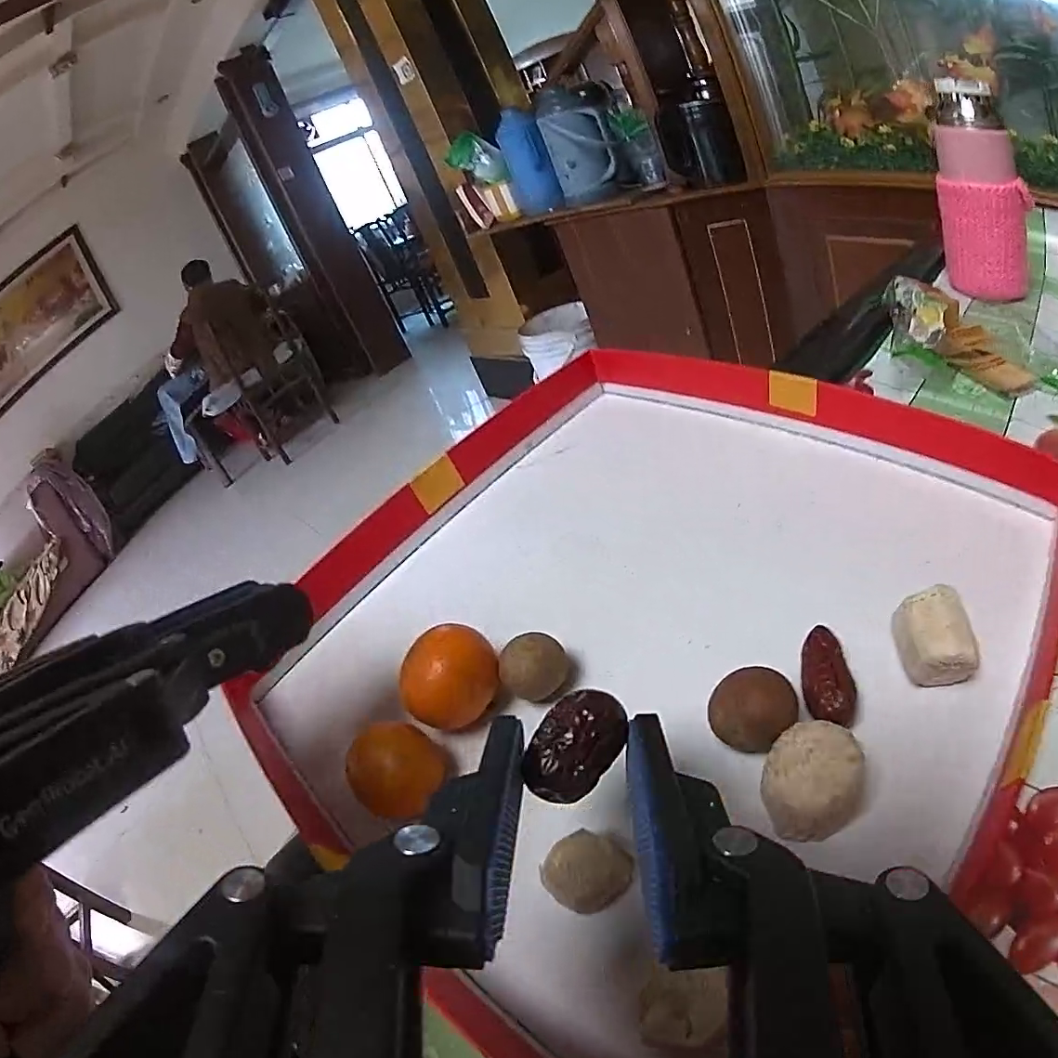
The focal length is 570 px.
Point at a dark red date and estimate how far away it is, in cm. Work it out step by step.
Position in the image: (575, 745)
Edge pixels: (541, 722), (607, 771)
Size in the image = √((607 - 541)² + (771 - 722)²) = 82 px
Actual size ≈ 1.7 cm
Depth = focal length × actual size / size in the image = 570 × 1.7 / 82 = 11.8 cm
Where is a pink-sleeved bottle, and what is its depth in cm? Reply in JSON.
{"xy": [982, 211], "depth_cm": 26.8}
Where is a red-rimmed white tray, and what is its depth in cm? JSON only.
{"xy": [903, 415], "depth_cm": 20.3}
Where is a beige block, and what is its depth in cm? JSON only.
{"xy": [935, 635], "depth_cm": 13.8}
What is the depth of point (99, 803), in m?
0.067
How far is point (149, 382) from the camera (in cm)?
346.1
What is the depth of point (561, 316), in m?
1.812
